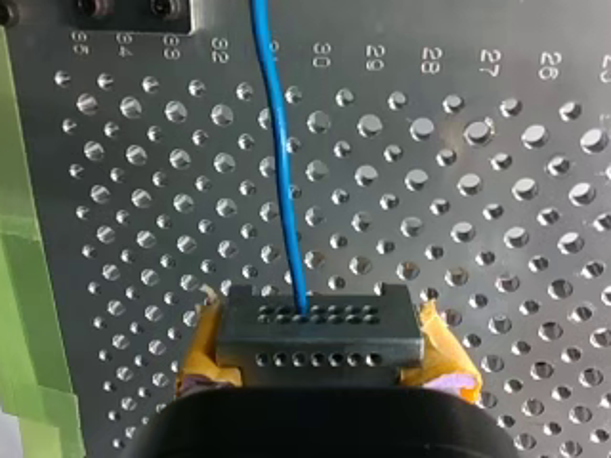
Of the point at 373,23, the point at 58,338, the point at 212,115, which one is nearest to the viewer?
the point at 373,23

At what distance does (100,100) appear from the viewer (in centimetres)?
24.4

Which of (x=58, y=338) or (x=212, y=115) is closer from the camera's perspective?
(x=212, y=115)

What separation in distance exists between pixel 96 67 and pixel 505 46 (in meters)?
0.159

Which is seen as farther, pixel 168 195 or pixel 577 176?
pixel 168 195

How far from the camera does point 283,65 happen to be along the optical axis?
0.221 m

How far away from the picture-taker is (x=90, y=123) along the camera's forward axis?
24.9 cm

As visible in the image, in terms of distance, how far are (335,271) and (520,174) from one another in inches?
3.35

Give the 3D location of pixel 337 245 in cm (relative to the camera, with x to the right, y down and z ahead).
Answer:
(1.4, 0.7, 24.7)

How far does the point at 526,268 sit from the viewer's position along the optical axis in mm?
230

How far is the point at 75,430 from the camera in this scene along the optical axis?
0.330 m

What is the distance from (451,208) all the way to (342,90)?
0.063m

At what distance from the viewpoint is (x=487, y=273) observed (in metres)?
0.235

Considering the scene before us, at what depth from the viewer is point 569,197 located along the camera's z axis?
216mm

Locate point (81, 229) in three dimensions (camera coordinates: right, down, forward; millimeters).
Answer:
(-106, 1, 272)

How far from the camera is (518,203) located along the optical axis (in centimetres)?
22.1

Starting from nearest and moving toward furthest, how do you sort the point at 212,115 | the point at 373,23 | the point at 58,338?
the point at 373,23
the point at 212,115
the point at 58,338

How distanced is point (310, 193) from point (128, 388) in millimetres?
155

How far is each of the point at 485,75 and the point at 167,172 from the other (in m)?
0.135

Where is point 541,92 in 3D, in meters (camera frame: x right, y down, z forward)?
(0.083, -0.048, 0.204)

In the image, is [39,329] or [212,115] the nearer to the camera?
[212,115]

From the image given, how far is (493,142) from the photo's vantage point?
214mm

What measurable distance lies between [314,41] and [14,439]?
0.297m
